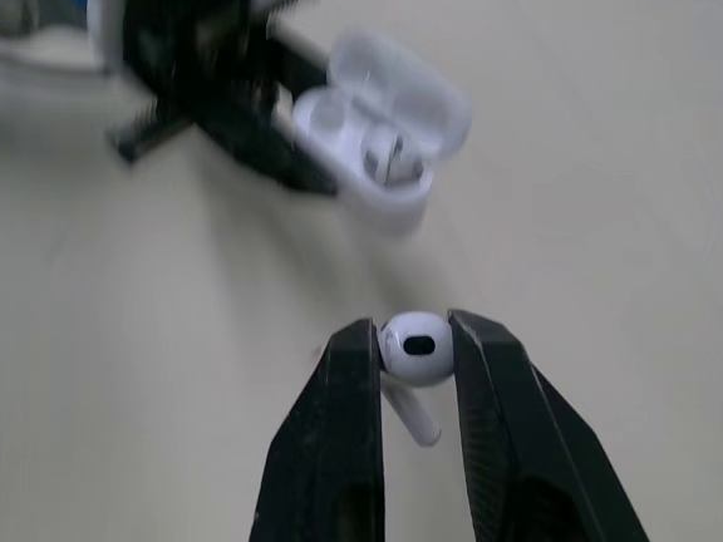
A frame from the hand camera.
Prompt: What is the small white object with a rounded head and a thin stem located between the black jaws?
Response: It is a wireless earbud.

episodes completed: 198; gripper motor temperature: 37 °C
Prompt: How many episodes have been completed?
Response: A total of 198 episodes have been completed.

Prompt: How far into the scene is the case at x=384, y=149, counting from the camera in centimeters? Reply in plain English.
Response: It's roughly 14.5 cm from the lens.

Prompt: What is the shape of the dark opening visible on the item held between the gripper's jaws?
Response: A rounded oval

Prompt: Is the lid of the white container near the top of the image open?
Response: Yes, it is open

